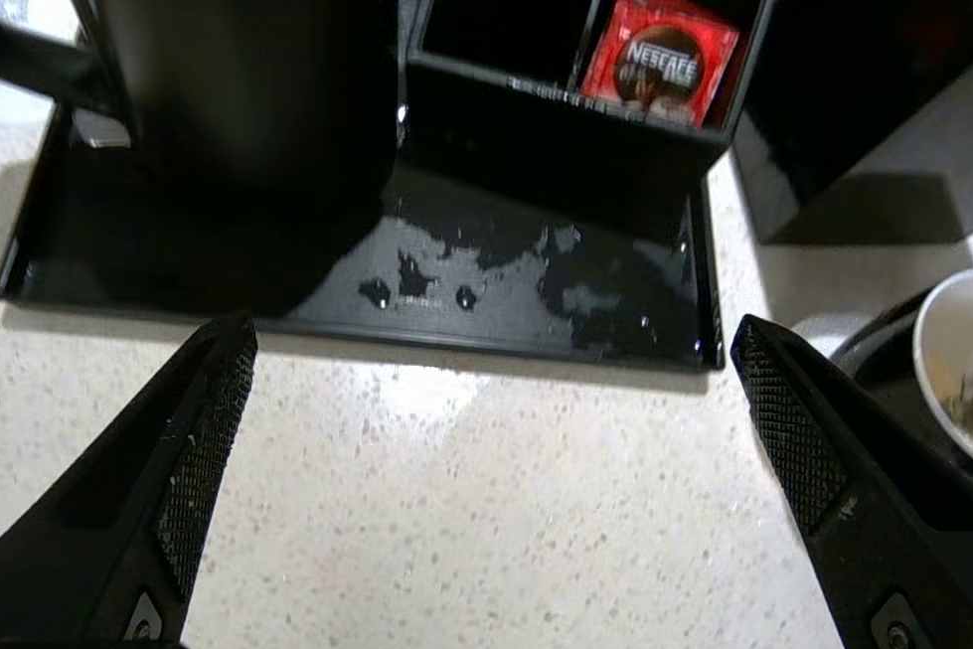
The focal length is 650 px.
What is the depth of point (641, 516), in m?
0.315
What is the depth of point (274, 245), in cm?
33.3
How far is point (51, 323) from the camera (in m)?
0.310
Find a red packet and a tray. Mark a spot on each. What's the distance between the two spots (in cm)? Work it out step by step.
Red packet: pixel (665, 48), depth ≈ 33.1 cm
Tray: pixel (453, 266), depth ≈ 34.3 cm
Difference in the image plane ≈ 15.7 cm
Depth difference = 34.3 - 33.1 = 1.2 cm
Total distance = √(difference in the image plane² + depth difference²) = √(15.7² + 1.2²) = 15.7 cm
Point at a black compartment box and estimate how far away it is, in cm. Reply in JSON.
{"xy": [564, 150], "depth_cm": 34.1}
